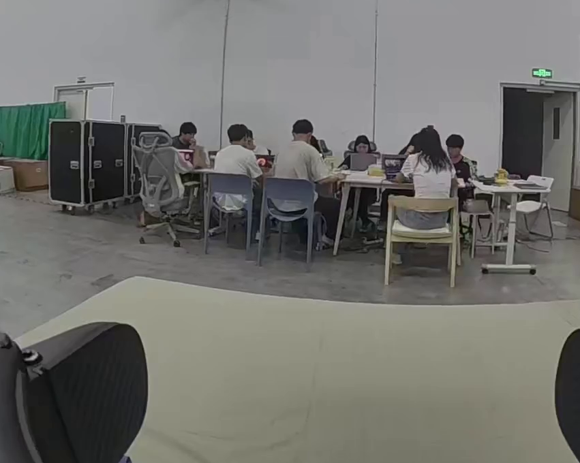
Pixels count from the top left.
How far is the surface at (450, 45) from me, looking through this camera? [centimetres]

Roughly 514.6 centimetres

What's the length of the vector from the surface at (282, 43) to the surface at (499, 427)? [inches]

Roughly 241.4 inches

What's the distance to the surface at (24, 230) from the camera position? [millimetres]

Roughly 4038 millimetres

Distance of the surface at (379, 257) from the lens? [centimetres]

Roughly 374.2 centimetres

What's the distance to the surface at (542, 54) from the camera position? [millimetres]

Roughly 4798 millimetres

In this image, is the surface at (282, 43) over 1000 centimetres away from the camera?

No

